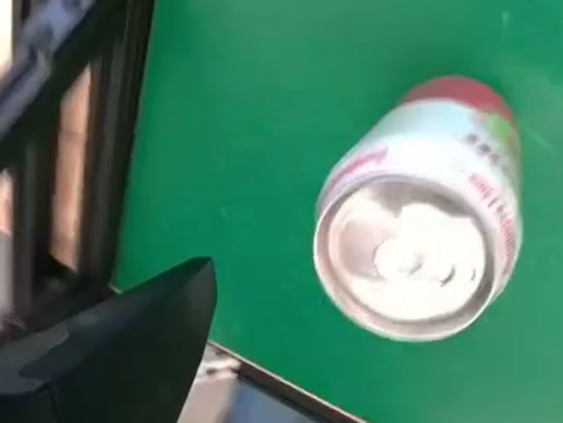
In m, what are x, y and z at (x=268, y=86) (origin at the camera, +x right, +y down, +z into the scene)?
(-0.006, -0.069, 0.276)

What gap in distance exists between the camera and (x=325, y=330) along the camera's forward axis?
1.089 feet

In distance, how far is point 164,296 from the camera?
0.289 ft

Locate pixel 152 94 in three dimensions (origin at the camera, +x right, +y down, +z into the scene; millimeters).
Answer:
(-78, -72, 317)

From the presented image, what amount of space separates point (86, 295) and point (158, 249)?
3.10 inches

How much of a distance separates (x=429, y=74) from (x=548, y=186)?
0.264 ft

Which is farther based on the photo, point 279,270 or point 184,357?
point 279,270

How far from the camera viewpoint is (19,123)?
0.25 meters

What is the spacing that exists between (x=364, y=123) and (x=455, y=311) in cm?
13.1

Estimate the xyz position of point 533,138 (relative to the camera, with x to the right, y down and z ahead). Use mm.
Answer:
(120, -35, 221)

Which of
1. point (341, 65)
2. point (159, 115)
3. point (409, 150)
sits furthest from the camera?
point (159, 115)

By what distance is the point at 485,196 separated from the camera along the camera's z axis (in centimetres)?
14.2

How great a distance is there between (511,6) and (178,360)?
20.0 cm

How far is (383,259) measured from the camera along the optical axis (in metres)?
0.16

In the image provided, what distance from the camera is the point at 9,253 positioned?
0.40 m

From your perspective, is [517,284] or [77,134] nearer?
[517,284]

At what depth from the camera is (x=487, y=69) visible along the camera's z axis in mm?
218

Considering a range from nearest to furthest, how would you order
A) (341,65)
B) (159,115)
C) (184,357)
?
1. (184,357)
2. (341,65)
3. (159,115)

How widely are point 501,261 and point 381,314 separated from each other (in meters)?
0.04

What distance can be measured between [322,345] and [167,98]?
0.617ft

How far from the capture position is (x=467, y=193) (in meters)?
0.14

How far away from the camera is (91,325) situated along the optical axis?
0.08m

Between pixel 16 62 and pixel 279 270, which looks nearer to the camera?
pixel 16 62
